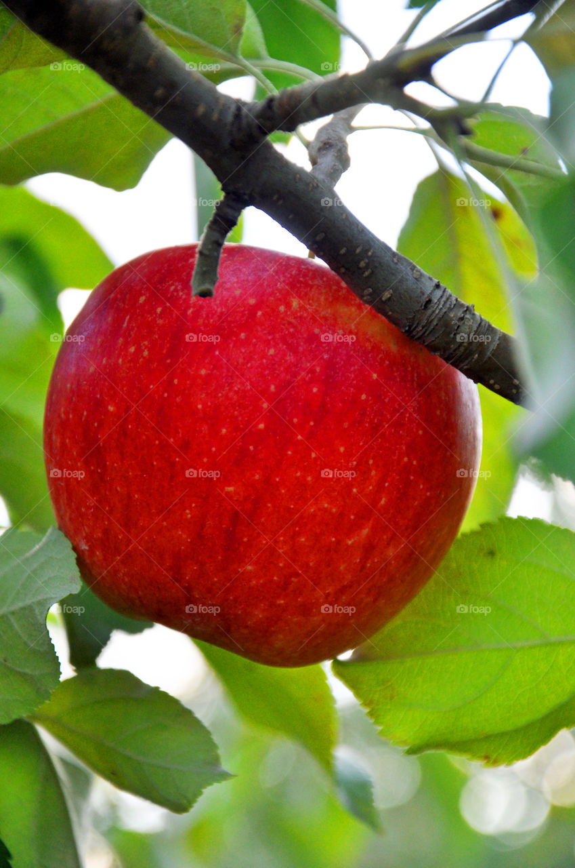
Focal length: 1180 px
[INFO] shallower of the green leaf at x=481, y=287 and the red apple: red apple
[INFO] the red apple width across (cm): 7.4
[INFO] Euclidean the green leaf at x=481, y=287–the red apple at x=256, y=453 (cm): 9.8
